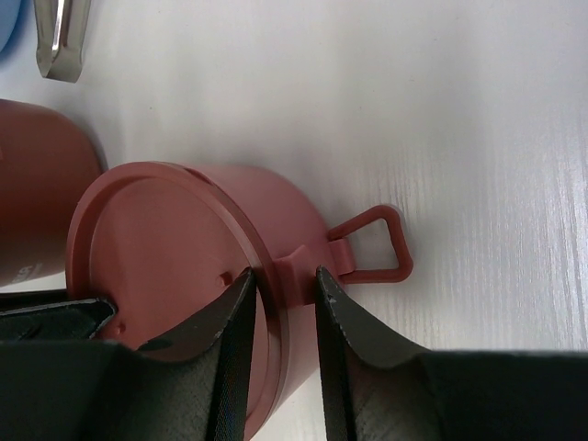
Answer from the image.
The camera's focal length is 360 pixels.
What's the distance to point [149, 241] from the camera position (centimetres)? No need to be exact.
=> The depth is 18 centimetres.
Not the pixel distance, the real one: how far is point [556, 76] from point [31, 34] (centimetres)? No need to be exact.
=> About 40 centimetres, straight-line.
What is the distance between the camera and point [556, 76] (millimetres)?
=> Looks like 141 millimetres.
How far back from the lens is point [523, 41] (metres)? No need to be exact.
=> 0.15 metres.
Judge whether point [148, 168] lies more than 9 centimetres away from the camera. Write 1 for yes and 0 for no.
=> 1
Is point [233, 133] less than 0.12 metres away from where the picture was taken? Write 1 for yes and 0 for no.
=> 0
